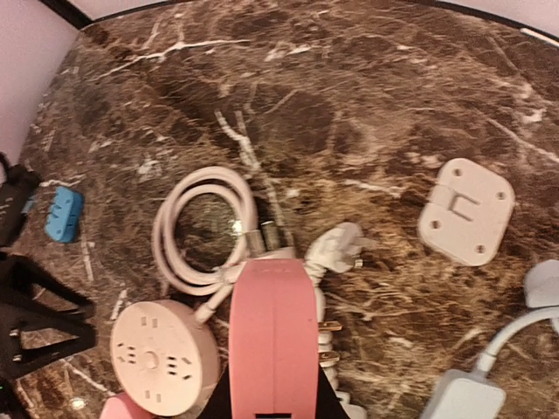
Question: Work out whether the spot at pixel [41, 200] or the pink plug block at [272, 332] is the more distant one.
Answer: That would be the spot at pixel [41, 200].

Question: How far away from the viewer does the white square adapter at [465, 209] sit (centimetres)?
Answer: Around 16.8 cm.

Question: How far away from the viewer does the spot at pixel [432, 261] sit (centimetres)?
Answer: The camera is 18.4 cm from the spot at pixel [432, 261].

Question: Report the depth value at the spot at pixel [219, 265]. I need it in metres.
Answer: I'd estimate 0.237 m.

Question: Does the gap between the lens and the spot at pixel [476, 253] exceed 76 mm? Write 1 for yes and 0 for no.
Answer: 1

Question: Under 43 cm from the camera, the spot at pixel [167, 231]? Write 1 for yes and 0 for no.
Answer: 1

